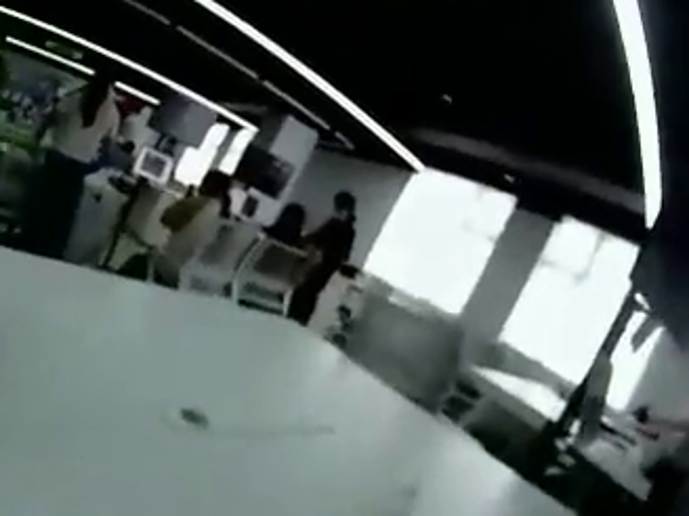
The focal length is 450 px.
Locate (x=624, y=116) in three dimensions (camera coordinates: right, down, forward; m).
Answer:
(2.059, -1.175, 2.772)

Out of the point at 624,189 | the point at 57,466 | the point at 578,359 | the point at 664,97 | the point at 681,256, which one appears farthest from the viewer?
the point at 578,359

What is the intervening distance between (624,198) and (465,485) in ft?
13.755

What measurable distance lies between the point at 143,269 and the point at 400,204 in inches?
164.12

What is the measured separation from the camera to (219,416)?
1.830 feet

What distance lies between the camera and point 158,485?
35.7cm

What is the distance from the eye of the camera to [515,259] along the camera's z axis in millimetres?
5008

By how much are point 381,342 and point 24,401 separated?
1424 millimetres

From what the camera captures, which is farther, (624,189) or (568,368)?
(568,368)

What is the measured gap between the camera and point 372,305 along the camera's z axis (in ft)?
5.695

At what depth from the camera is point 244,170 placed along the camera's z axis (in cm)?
367.7

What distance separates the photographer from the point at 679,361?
3400 millimetres

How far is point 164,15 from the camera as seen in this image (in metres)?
4.333

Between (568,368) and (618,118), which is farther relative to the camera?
(568,368)

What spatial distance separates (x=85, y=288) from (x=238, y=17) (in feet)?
11.908

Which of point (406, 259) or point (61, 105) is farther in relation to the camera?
point (406, 259)

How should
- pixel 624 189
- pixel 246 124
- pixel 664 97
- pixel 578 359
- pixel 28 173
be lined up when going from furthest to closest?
pixel 246 124 → pixel 578 359 → pixel 624 189 → pixel 28 173 → pixel 664 97

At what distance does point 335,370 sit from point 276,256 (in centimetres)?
222.8

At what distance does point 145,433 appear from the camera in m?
0.432

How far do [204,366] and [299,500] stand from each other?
0.330m

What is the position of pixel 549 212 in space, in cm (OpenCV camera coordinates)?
(242.9, -61.5, 495.1)

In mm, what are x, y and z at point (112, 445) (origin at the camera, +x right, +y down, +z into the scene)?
(-240, 179, 379)

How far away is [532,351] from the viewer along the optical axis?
452.8 cm
